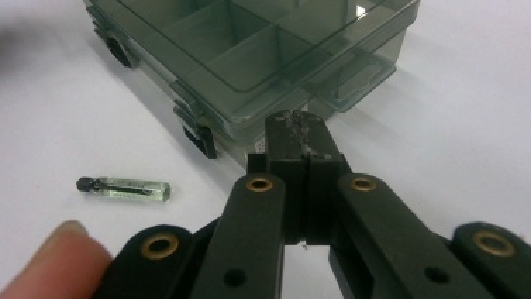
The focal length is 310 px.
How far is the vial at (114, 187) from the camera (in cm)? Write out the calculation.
True size: about 5.2 cm
Endpoints: (76, 184), (169, 193)
Apparent size = sqrt((169 - 76)^2 + (193 - 184)^2) = 93 px
Depth = focal length * true size / apparent size = 310 * 5.2 / 93 = 17.3 cm
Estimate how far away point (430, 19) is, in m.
0.23
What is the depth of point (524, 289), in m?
0.05
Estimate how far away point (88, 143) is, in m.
0.19
